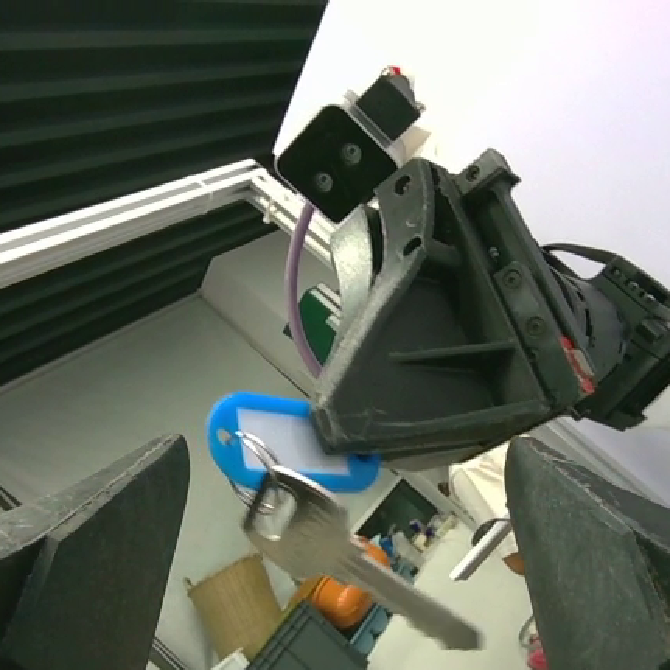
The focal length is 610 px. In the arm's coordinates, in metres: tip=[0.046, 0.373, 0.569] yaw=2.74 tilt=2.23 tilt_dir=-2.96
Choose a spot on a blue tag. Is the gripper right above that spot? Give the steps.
Blue tag: at (277, 420)
Spot straight below the gripper: (351, 452)
Gap right in the image ~ -0.007 m
Gap up in the image ~ -0.012 m (measured parallel to the ground, though from here the point appears above the landing spot)
Image right, in the arm's axes = (cos(yaw), sin(yaw)) = (cos(2.74), sin(2.74)) = (-0.920, 0.391)
Image up, in the arm's axes = (-sin(yaw), cos(yaw)) = (-0.391, -0.920)
Move = gap right * image right + gap up * image up = -0.007 * (-0.920, 0.391) + (-0.012) * (-0.391, -0.920) = (0.011, 0.008) m
Goal = tip + move = (0.046, 0.373) + (0.011, 0.008) = (0.057, 0.381) m
Distance to move = sqrt(0.011**2 + 0.008**2) = 0.014 m
Lined up (within 0.02 m)? 0.014 < 0.02, so yes
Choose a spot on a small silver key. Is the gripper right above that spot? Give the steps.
Small silver key: at (316, 544)
Spot straight below the gripper: (351, 452)
Gap right in the image ~ -0.021 m
Gap up in the image ~ -0.020 m
Image right, in the arm's axes = (cos(yaw), sin(yaw)) = (cos(2.74), sin(2.74)) = (-0.920, 0.391)
Image up, in the arm's axes = (-sin(yaw), cos(yaw)) = (-0.391, -0.920)
Move = gap right * image right + gap up * image up = -0.021 * (-0.920, 0.391) + (-0.020) * (-0.391, -0.920) = (0.027, 0.010) m
Goal = tip + move = (0.046, 0.373) + (0.027, 0.010) = (0.073, 0.383) m
Distance to move = sqrt(0.027**2 + 0.010**2) = 0.029 m
Lined up (within 0.02 m)? 0.029 >= 0.02, so no
